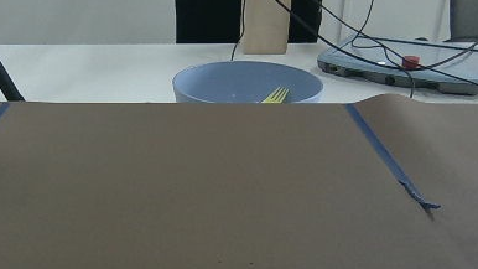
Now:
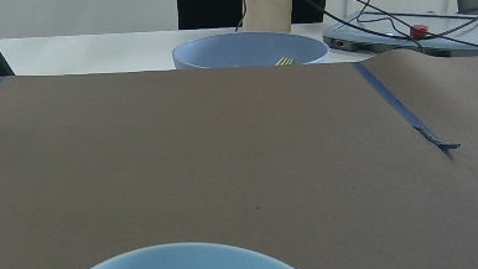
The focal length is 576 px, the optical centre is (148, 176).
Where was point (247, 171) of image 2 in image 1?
[242, 222]
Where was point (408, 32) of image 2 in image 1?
[399, 63]
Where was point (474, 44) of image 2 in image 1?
[463, 78]
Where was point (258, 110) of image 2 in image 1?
[254, 154]
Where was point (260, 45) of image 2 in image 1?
[257, 75]
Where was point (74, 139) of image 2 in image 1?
[80, 177]
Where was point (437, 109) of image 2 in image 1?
[422, 162]
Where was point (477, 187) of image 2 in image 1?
[453, 250]
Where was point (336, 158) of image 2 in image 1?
[325, 211]
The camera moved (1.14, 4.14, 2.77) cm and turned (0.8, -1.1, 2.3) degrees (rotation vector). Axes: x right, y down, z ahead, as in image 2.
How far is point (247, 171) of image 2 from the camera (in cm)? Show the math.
In image 1: (242, 222)
Lens distortion: small
Without the rotation = (242, 222) rotated by (-0.8, 1.1, -2.3) degrees = (255, 226)
Shift in y = 226 - 171 = 55 px
Pixels from centre = 226 - 176 = 50 px
Depth = (focal length * move down - pixels from centre * move ahead) / shift = (576 * 4.14 - 50 * 2.77) / 55 = (2384.64 - 138.5) / 55 = 2246.14 / 55 = 40.8 cm
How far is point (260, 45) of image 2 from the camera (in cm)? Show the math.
In image 1: (257, 75)
Lens distortion: small
Without the rotation = (257, 75) rotated by (-0.8, 1.1, -2.3) degrees = (264, 78)
Shift in y = 78 - 45 = 33 px
Pixels from centre = 78 - 176 = -98 px
Depth = (focal length * move down - pixels from centre * move ahead) / shift = (576 * 4.14 - (-98) * 2.77) / 33 = (2384.64 - (-271.46)) / 33 = 2656.1 / 33 = 80.5 cm
